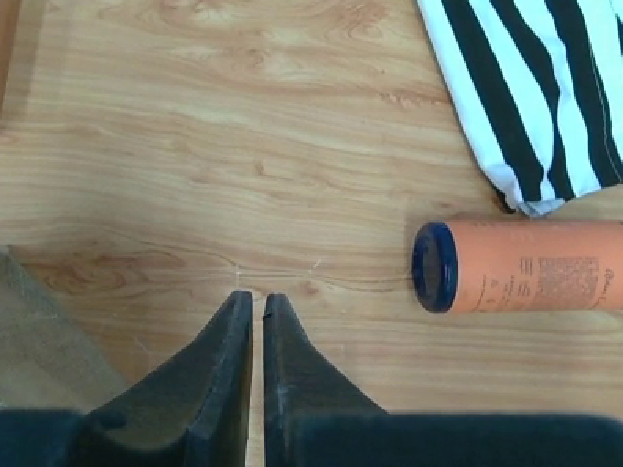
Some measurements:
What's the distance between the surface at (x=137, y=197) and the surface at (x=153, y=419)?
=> roughly 320 mm
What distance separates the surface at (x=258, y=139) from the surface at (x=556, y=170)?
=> roughly 198 mm
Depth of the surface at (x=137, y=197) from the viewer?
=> roughly 379 mm
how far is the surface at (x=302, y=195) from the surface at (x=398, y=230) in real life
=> roughly 67 mm
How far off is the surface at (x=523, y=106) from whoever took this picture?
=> roughly 406 mm
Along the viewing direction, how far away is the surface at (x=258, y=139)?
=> roughly 398 mm
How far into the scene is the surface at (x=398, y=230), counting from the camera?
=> roughly 405 mm
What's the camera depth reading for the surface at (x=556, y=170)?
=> roughly 412 mm
